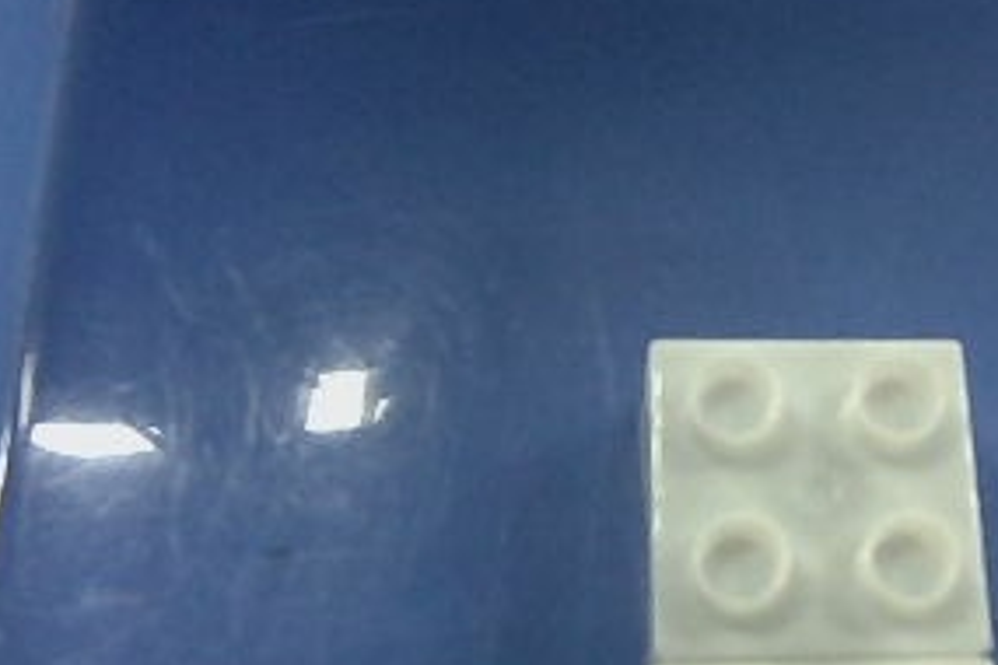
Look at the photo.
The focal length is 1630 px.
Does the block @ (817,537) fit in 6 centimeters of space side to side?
yes
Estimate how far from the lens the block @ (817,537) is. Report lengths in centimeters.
15.5 centimeters
